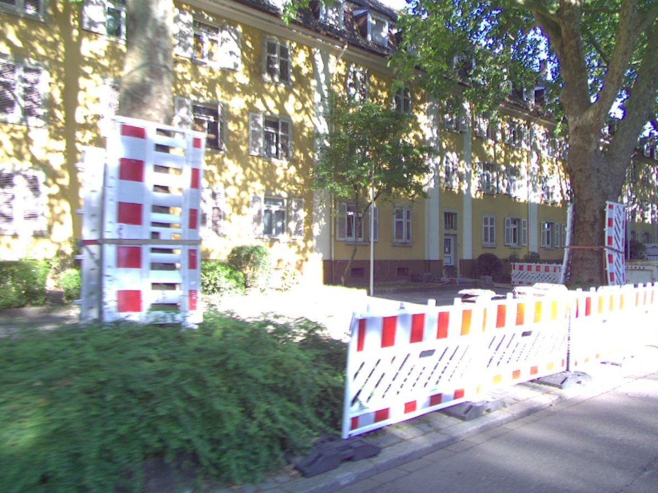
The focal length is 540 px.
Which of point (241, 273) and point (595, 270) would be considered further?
point (241, 273)

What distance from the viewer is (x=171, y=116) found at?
5.46 meters

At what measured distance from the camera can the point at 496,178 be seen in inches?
1252

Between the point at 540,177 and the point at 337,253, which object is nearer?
the point at 337,253

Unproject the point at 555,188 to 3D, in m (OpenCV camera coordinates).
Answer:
(15.01, -3.72, 36.95)

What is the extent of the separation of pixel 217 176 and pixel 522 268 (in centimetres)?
1508

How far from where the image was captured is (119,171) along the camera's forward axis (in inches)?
195

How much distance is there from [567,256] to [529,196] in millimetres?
22436

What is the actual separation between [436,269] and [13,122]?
19.6 metres

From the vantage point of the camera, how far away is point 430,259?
2718 centimetres

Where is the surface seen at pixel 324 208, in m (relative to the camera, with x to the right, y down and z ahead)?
(-0.17, -1.50, 22.49)

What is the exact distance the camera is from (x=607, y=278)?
12.6m

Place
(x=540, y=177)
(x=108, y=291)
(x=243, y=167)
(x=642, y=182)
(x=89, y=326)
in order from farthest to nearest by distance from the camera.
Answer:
1. (x=642, y=182)
2. (x=540, y=177)
3. (x=243, y=167)
4. (x=108, y=291)
5. (x=89, y=326)

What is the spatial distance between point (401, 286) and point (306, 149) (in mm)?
6475

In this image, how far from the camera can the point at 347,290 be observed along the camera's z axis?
1861cm

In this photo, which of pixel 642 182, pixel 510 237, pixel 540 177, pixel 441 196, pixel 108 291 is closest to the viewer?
pixel 108 291

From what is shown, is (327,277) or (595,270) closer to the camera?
(595,270)

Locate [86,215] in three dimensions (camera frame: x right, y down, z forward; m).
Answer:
(-2.40, -0.30, 5.26)

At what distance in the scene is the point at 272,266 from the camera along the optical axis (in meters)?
17.2

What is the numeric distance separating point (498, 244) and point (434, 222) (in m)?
6.53

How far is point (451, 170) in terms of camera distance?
2853cm

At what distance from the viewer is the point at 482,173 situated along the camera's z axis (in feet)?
101

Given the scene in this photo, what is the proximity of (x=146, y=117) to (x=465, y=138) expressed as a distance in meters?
26.2
